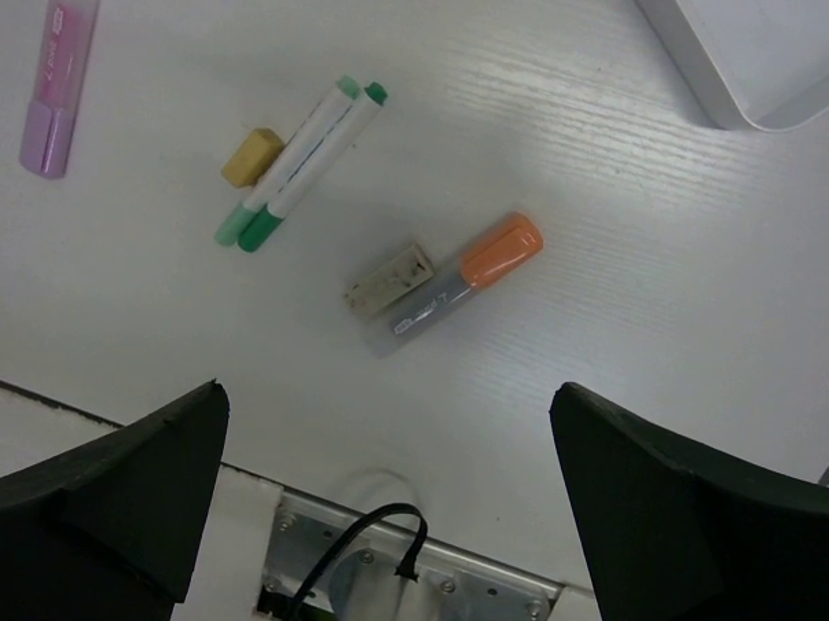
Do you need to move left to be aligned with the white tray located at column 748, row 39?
no
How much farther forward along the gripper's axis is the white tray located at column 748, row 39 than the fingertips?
It's 173mm.
